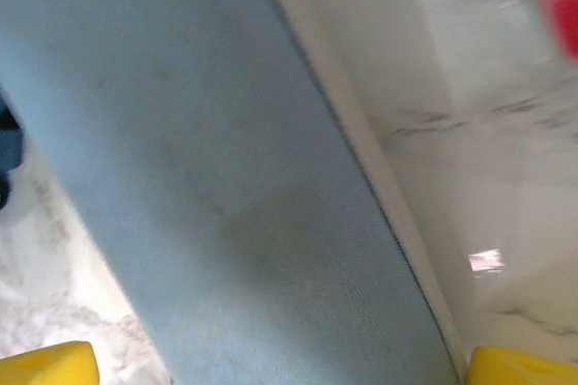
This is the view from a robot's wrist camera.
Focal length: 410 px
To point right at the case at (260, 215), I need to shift zero centimetres to the left and four centimetres up.
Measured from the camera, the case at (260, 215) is eight centimetres away.
